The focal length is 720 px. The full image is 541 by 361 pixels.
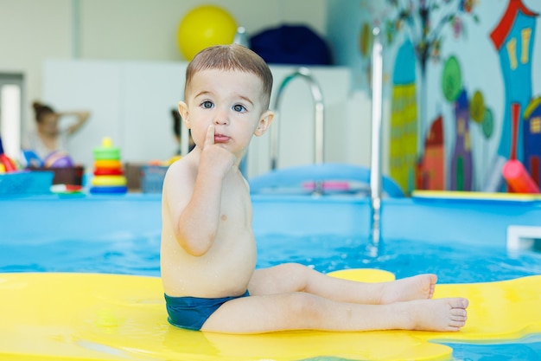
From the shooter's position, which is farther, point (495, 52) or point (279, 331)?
point (495, 52)

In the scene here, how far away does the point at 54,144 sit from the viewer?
5879mm

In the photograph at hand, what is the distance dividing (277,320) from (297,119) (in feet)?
16.9

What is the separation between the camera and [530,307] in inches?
56.9

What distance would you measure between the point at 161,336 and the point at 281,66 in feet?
17.6

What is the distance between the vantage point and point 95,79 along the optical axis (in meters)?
6.20

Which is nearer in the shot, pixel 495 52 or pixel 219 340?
pixel 219 340

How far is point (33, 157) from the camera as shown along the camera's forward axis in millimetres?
4309

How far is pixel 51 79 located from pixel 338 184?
294 centimetres

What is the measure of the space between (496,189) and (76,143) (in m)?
3.80

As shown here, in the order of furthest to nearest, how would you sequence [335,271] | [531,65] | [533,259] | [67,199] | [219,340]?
[531,65] → [67,199] → [533,259] → [335,271] → [219,340]

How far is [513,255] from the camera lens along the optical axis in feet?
7.55

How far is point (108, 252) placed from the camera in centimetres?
230

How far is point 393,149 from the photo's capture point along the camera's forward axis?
5.51 metres

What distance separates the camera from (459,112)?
14.0ft

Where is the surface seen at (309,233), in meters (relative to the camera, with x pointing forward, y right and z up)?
(2.85, 0.16, -0.21)

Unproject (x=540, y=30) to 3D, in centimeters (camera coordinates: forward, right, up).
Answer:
(328, 123, 68)

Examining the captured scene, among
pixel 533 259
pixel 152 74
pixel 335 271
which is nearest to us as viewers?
pixel 335 271

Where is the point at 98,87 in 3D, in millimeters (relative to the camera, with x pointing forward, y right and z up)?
(6207, -1483, 803)

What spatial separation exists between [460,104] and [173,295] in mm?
3311

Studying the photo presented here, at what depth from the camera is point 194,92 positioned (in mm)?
1238

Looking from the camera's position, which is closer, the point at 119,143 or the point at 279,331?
the point at 279,331

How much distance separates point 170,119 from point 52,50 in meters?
1.58
